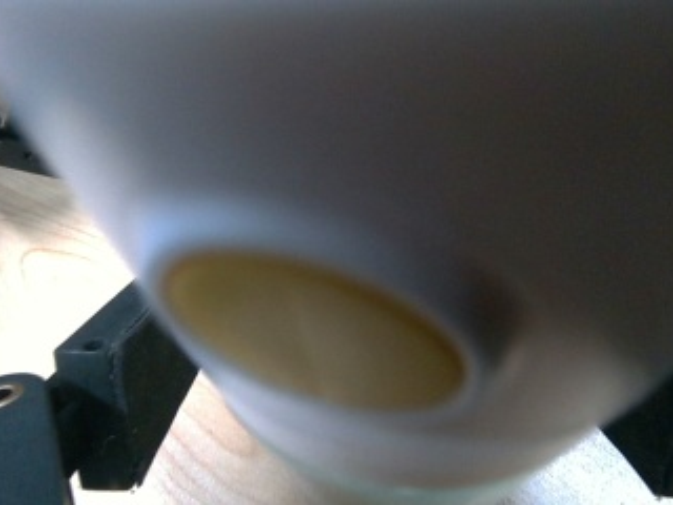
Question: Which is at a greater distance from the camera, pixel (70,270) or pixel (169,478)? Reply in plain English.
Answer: The farther one is pixel (70,270).

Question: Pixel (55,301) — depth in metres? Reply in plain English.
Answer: Around 0.128 metres.

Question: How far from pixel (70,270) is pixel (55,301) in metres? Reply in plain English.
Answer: ~0.011 metres

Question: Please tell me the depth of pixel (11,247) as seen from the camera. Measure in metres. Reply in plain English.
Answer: 0.141 metres or so.

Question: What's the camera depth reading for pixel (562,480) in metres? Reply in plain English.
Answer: The depth is 0.078 metres.

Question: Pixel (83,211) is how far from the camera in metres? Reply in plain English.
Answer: Pixel (83,211) sits about 0.148 metres away.

